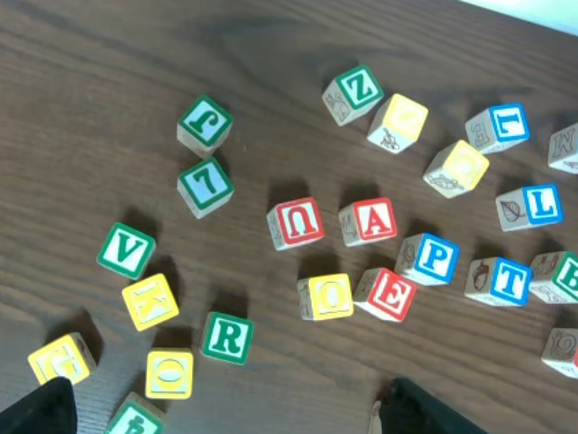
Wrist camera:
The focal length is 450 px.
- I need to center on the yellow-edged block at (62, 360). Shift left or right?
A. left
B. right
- A
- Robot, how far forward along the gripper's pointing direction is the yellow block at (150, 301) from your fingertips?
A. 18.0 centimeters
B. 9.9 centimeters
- A
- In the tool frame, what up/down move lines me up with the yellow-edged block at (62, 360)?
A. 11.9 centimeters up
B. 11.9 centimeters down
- B
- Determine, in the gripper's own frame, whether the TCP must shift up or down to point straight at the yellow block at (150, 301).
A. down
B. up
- A
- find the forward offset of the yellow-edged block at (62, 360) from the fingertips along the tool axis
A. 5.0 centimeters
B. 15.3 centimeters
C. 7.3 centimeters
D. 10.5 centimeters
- B
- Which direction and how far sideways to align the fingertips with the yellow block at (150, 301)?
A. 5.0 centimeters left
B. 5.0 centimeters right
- A
